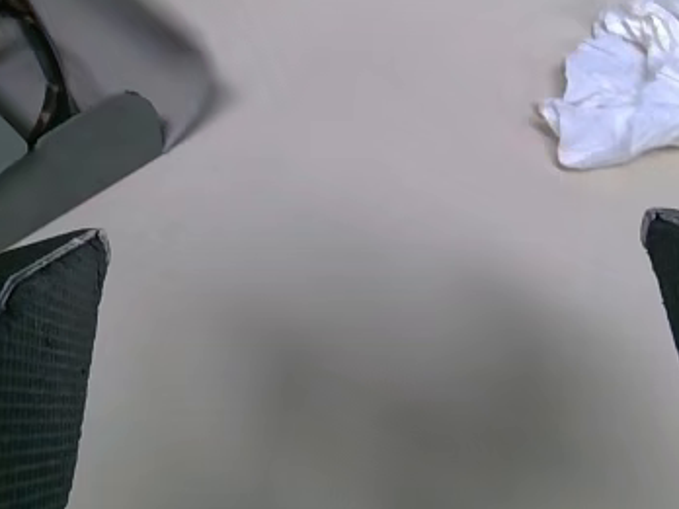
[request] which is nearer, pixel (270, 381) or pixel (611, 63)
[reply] pixel (270, 381)
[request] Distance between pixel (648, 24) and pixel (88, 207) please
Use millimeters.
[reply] 196
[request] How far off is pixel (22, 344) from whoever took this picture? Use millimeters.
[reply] 73
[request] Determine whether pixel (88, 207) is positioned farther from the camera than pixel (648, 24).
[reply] No
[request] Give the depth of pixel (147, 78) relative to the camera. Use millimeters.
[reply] 243
